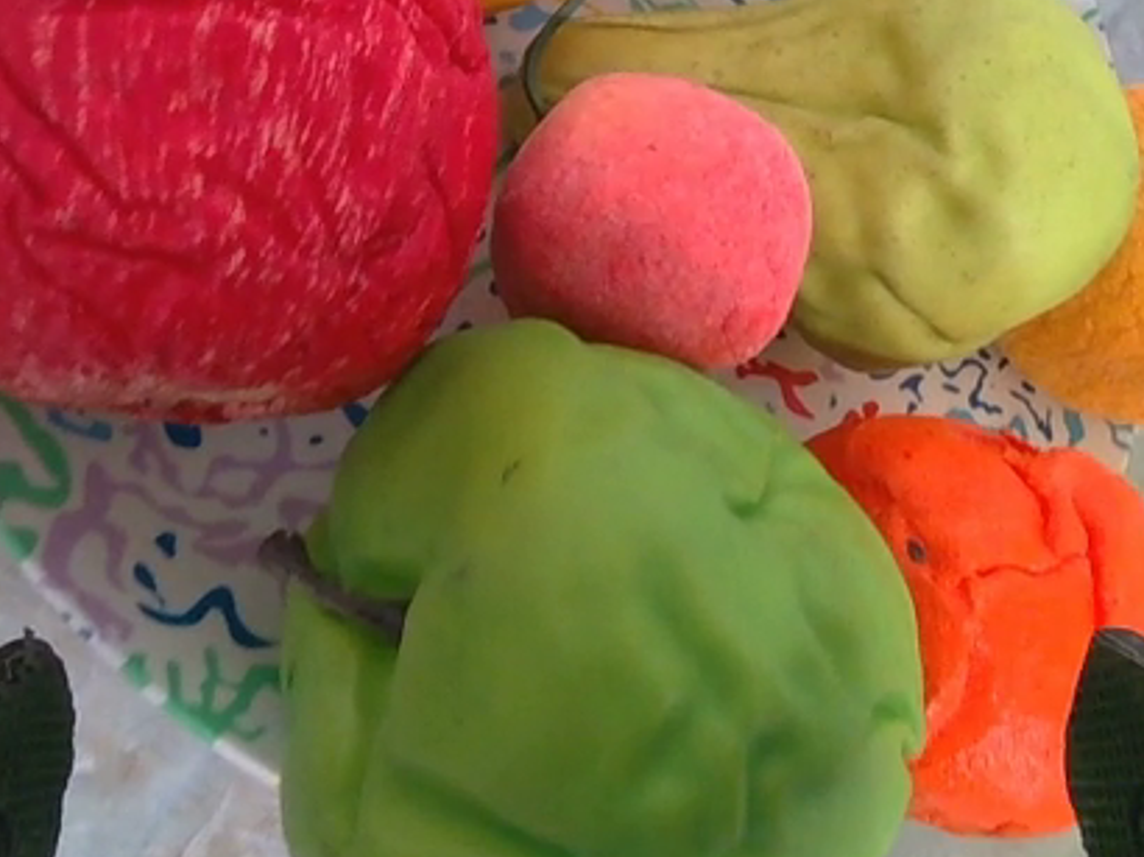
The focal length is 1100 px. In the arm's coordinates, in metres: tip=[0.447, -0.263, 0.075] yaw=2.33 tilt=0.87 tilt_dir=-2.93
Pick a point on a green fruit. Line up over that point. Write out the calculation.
Green fruit: pixel (601, 662)
Spot straight below the gripper: (570, 694)
Offset right in the image: about 0.001 m
Offset up in the image: about 0.003 m
Image right, in the arm's axes = (cos(yaw), sin(yaw)) = (cos(2.33), sin(2.33)) = (-0.688, 0.725)
Image up, in the arm's axes = (-sin(yaw), cos(yaw)) = (-0.725, -0.688)
Move = offset right * image right + offset up * image up = 0.001 * (-0.688, 0.725) + 0.003 * (-0.725, -0.688) = (-0.003, -0.001) m
Goal = tip + move = (0.447, -0.263) + (-0.003, -0.001) = (0.444, -0.264) m
Length of the move = sqrt((-0.003)^2 + (-0.001)^2) = 0.003 m
Lined up before moving (within 0.02 m)? 0.003 < 0.02, so yes
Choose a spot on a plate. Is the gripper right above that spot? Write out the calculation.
Plate: pixel (113, 515)
Spot straight below the gripper: (570, 694)
Offset right in the image: about -0.029 m
Offset up in the image: about 0.018 m
Image right, in the arm's axes = (cos(yaw), sin(yaw)) = (cos(2.33), sin(2.33)) = (-0.688, 0.725)
Image up, in the arm's axes = (-sin(yaw), cos(yaw)) = (-0.725, -0.688)
Move = offset right * image right + offset up * image up = -0.029 * (-0.688, 0.725) + 0.018 * (-0.725, -0.688) = (0.007, -0.033) m
Goal = tip + move = (0.447, -0.263) + (0.007, -0.033) = (0.454, -0.296) m
Length of the move = sqrt(0.007^2 + (-0.033)^2) = 0.034 m
Lined up (within 0.02 m)? 0.034 >= 0.02, so no
